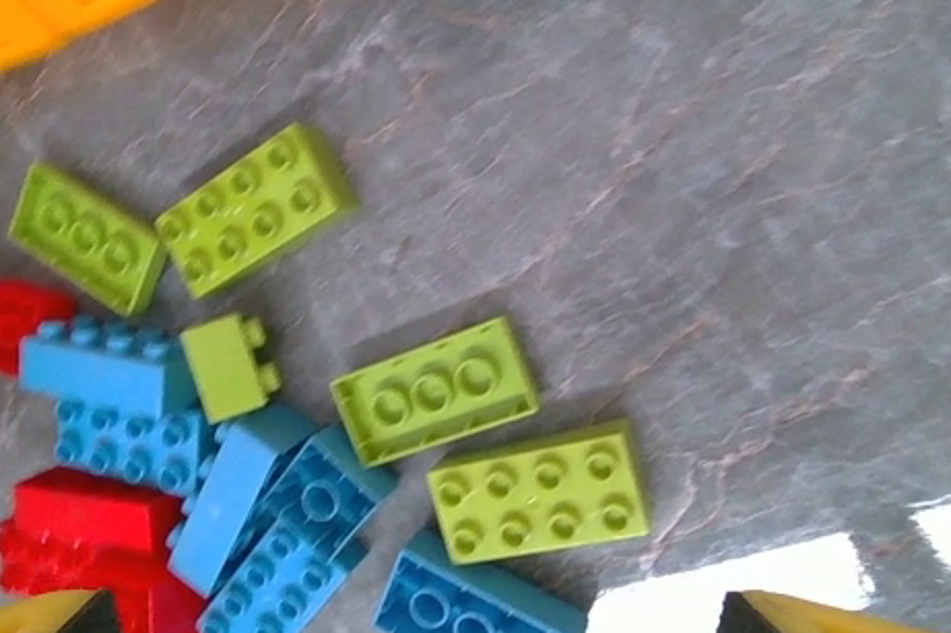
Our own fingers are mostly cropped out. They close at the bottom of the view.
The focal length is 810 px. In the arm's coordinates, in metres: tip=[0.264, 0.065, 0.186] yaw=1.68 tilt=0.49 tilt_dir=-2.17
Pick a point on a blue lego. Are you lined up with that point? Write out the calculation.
Blue lego: pixel (481, 623)
Spot straight below the gripper: (625, 363)
Offset right in the picture ≈ -0.041 m
Offset up in the picture ≈ -0.086 m
Picture right, in the arm's axes = (cos(yaw), sin(yaw)) = (cos(1.68), sin(1.68)) = (-0.109, 0.994)
Picture up, in the arm's axes = (-sin(yaw), cos(yaw)) = (-0.994, -0.109)
Move = offset right * picture right + offset up * picture up = -0.041 * (-0.109, 0.994) + (-0.086) * (-0.994, -0.109) = (0.090, -0.031) m
New position = tip + move = (0.264, 0.065) + (0.090, -0.031) = (0.354, 0.034) m
Distance to move = sqrt(0.090^2 + (-0.031)^2) = 0.095 m
Lined up (within 0.02 m)? 0.095 >= 0.02, so no
